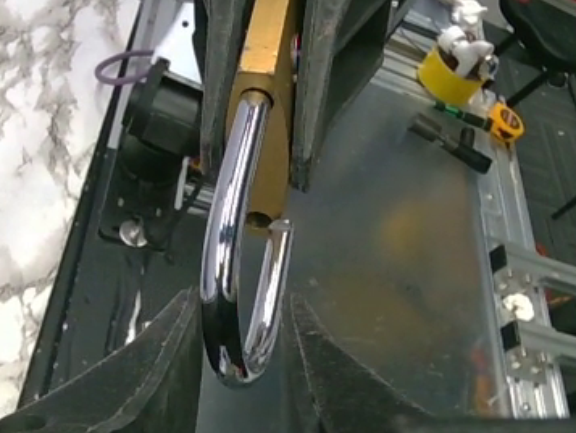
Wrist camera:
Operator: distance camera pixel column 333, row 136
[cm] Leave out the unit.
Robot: 82.8
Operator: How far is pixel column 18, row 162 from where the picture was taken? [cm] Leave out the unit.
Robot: 61.0
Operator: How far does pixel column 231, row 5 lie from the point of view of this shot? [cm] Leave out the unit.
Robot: 16.5
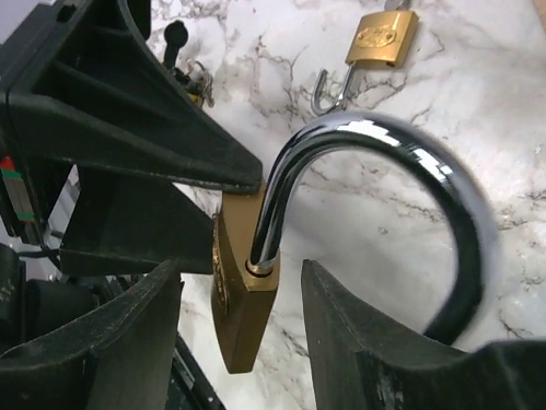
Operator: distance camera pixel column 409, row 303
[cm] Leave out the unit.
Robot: 21.2
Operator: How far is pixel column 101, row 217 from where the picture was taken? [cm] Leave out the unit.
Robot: 18.7
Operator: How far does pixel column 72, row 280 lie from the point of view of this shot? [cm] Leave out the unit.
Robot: 39.0
